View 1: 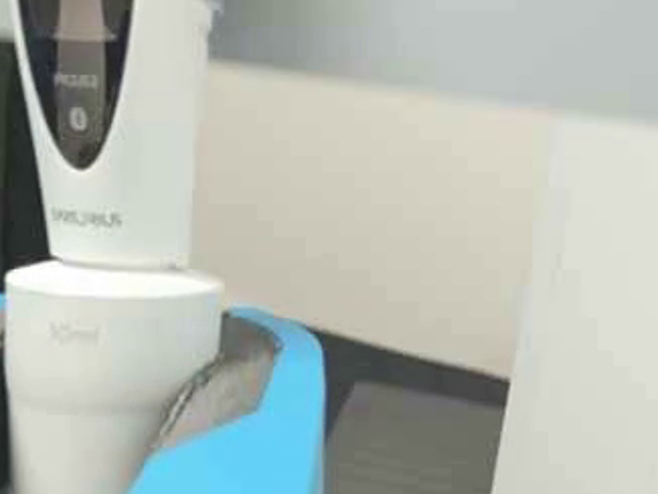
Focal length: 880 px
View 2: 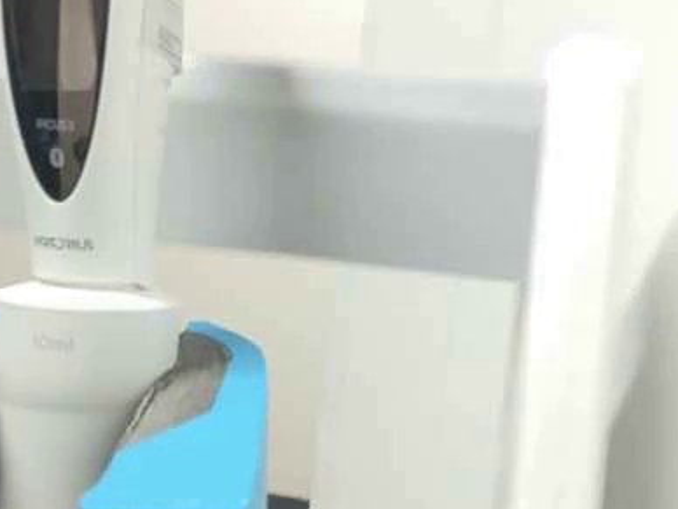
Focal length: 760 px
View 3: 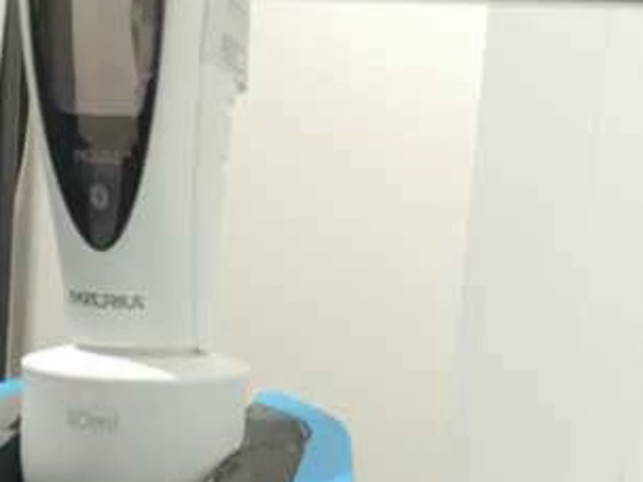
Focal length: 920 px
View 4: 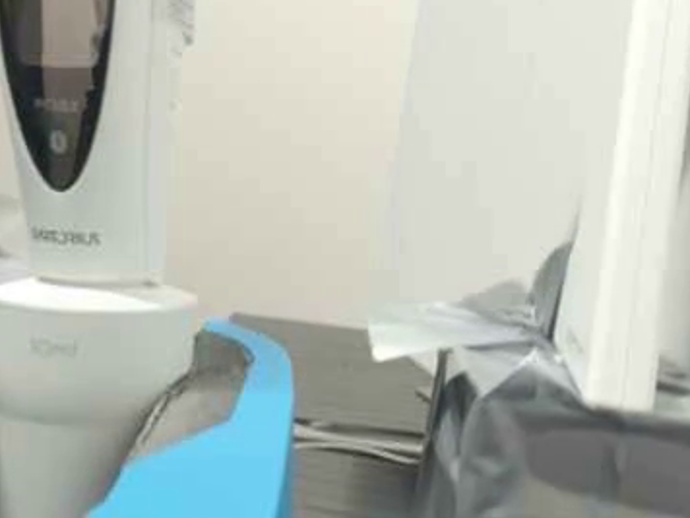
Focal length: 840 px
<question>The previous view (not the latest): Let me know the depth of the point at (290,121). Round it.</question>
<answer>Roughly 121 centimeters from the viewpoint.</answer>
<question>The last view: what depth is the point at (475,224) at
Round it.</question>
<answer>Its depth is about 46 centimeters.</answer>
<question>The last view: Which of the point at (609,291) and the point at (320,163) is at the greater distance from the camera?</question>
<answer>The point at (320,163) is further.</answer>
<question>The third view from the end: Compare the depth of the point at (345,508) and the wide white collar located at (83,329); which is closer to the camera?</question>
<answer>The wide white collar located at (83,329) is in front.</answer>
